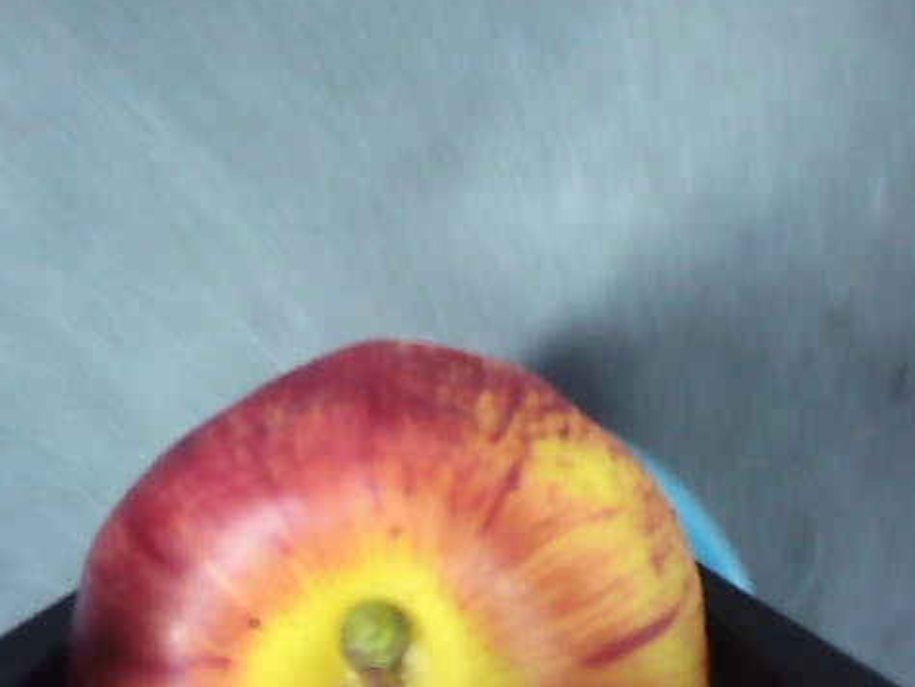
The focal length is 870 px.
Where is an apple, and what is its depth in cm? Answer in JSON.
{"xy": [392, 604], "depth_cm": 8.0}
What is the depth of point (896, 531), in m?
0.240
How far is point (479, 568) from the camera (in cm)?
7.9
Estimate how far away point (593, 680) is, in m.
0.078
